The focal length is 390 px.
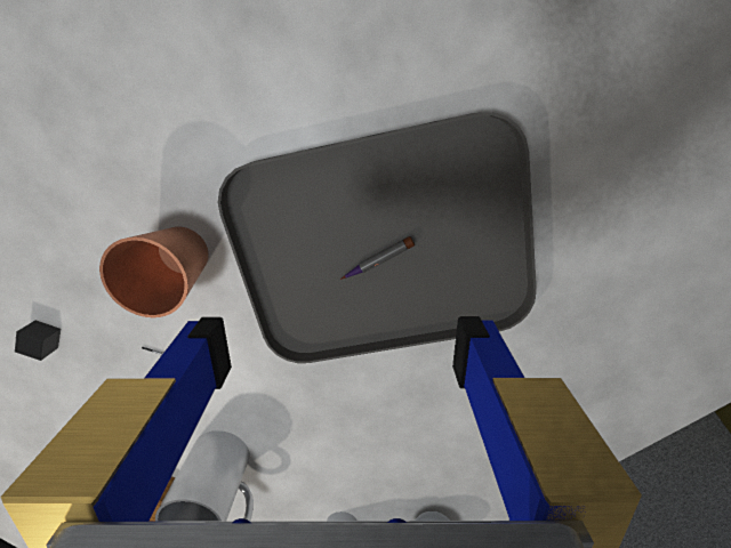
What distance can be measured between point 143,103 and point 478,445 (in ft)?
1.847

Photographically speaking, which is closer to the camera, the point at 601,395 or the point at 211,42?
the point at 211,42

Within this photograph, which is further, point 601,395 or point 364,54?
point 601,395

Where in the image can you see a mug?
[208, 481]

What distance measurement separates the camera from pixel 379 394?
0.504m

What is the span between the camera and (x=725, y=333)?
460mm

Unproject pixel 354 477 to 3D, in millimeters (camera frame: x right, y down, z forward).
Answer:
(-15, 291, 560)

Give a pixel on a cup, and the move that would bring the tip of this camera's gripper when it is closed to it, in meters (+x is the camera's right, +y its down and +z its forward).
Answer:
[153,271], offset (-0.217, -0.033, 0.252)

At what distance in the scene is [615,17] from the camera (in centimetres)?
34.6

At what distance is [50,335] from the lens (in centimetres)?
46.3

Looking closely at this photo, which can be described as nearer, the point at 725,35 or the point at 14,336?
the point at 725,35

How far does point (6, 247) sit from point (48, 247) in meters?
0.048

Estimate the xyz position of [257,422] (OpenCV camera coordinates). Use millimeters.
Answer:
(-145, 200, 527)

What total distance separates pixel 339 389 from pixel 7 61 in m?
0.482

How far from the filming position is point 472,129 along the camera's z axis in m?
0.380

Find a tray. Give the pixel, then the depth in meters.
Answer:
(369, 211), 0.413 meters

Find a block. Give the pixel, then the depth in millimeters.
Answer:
(37, 340), 450 millimeters

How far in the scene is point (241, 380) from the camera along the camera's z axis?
501 mm

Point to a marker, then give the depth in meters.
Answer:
(382,257), 0.419 meters

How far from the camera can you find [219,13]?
0.351 metres

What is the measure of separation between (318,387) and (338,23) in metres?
0.401

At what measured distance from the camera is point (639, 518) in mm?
1732
